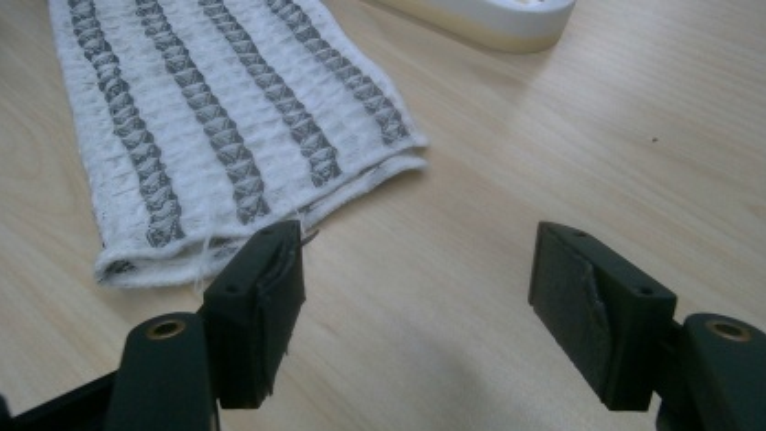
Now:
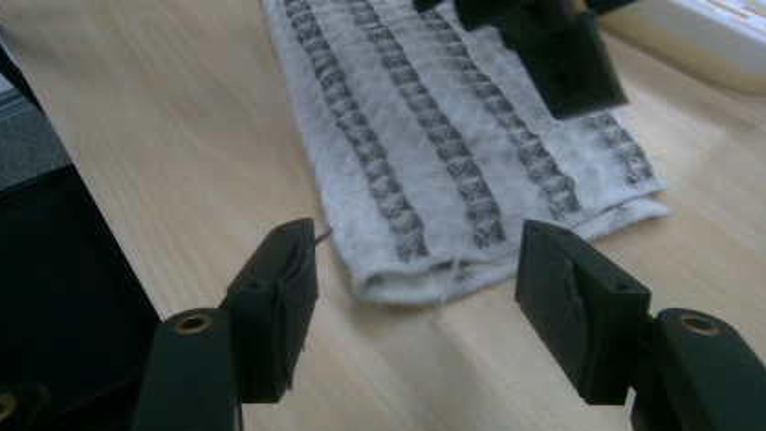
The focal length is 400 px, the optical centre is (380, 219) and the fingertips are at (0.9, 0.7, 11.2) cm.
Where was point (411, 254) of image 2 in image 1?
[170, 240]
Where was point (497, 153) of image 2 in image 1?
[271, 135]
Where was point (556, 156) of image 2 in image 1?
[326, 131]
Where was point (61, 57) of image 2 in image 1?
out of view
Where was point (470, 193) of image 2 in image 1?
[241, 176]
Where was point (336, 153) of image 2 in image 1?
[109, 157]
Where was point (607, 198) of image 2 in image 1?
[365, 160]
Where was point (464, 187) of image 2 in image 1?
[235, 172]
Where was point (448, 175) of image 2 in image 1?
[219, 162]
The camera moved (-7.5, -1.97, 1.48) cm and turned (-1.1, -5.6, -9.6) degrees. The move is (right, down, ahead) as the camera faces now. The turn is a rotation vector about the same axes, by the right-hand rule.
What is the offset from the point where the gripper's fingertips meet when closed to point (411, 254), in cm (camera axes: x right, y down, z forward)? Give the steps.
In image 1: (170, 240)
Lens distortion: small
With the camera's turn undone = (170, 240) rotated by (1.1, 5.6, 9.6) degrees = (218, 201)
Shift in x = 218 − 411 = -193 px
Pixels from centre = 218 − 380 = -162 px
Depth = (focal length × move right − pixels from centre × move ahead) ÷ shift = (400 × (-7.5) − (-162) × 1.48) ÷ (-193) = (-3000 − (-239.76)) ÷ (-193) = -2760.24 ÷ (-193) = 14.3 cm
Right of the camera = (x − centre x) × depth ÷ focal length = (411 − 380) × 14.3 ÷ 400 = 1.1 cm
Down from the camera = (y − centre y) × depth ÷ focal length = (254 − 219) × 14.3 ÷ 400 = 1.3 cm
From the fingertips = (right, down, depth) − fingertips = (1.1, 1.3, 14.3) − (0.9, 0.7, 11.2) = (0.2, 0.6, 3.1) cm
Would the fingertips close on that exact spot? no
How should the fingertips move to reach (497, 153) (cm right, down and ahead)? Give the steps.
In image 1: (271, 135)
Lens distortion: small
With the camera's turn undone = (271, 135) rotated by (1.1, 5.6, 9.6) degrees = (327, 115)
Shift in x = 327 − 497 = -170 px
Pixels from centre = 327 − 380 = -53 px
Depth = (focal length × move right − pixels from centre × move ahead) ÷ shift = (400 × (-7.5) − (-53) × 1.48) ÷ (-170) = (-3000 − (-78.44)) ÷ (-170) = -2921.56 ÷ (-170) = 17.2 cm
Right of the camera = (x − centre x) × depth ÷ focal length = (497 − 380) × 17.2 ÷ 400 = 5.0 cm
Down from the camera = (y − centre y) × depth ÷ focal length = (153 − 219) × 17.2 ÷ 400 = -2.8 cm
From the fingertips = (right, down, depth) − fingertips = (5.0, -2.8, 17.2) − (0.9, 0.7, 11.2) = (4.1, -3.5, 6.0) cm
Would the fingertips close on that exact spot? no
